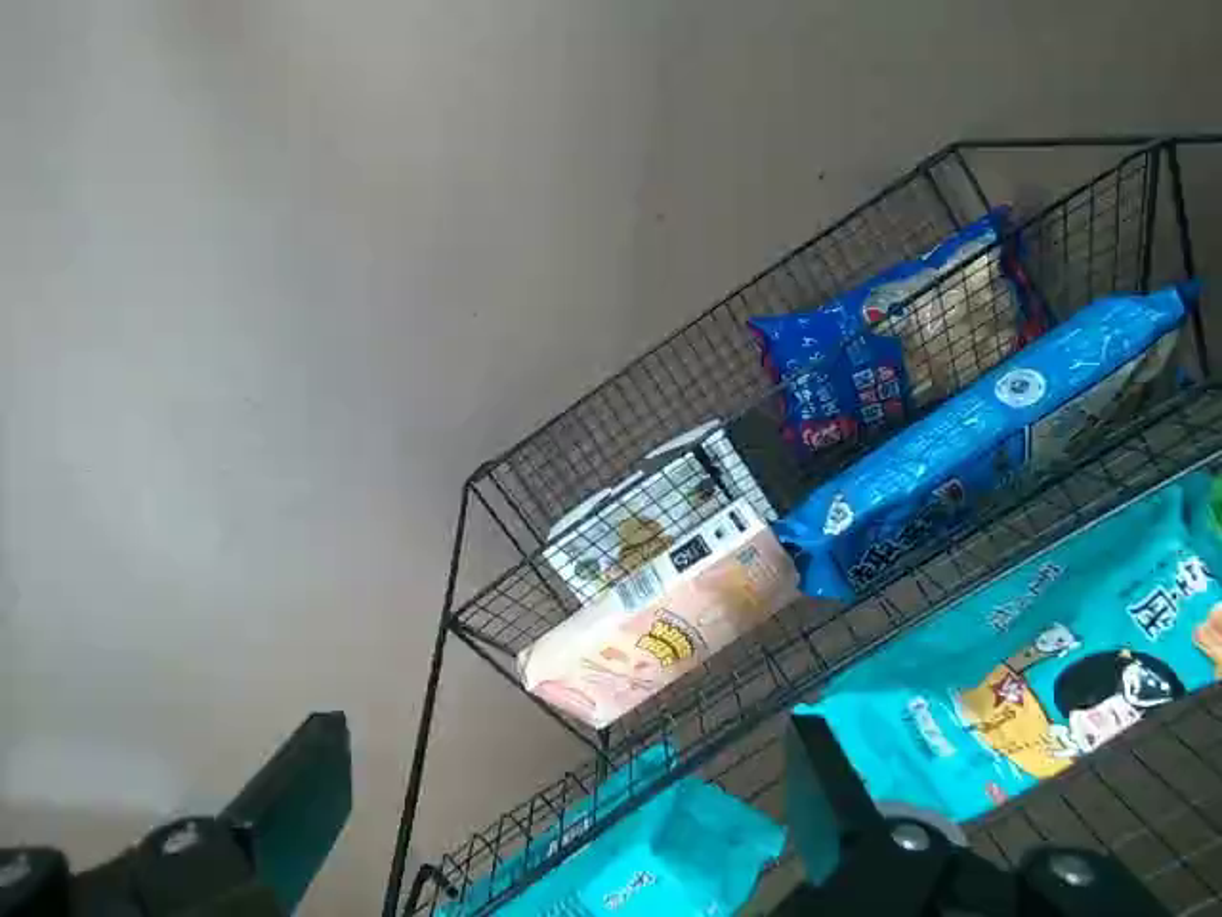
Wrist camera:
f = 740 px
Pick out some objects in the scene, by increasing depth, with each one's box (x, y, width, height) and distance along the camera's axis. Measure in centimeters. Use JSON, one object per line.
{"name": "teal snack bag", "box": [794, 472, 428, 348], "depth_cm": 18.6}
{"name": "teal snack bag", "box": [437, 743, 348, 174], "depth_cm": 22.1}
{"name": "blue snack bag", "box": [561, 778, 224, 139], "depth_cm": 22.1}
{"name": "blue snack bag", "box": [775, 288, 411, 312], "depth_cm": 35.3}
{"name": "pink snack package", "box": [517, 501, 283, 227], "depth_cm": 38.5}
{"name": "blue snack bag", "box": [747, 208, 296, 241], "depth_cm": 49.3}
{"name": "black wire basket rack", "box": [384, 134, 838, 783], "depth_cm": 56.7}

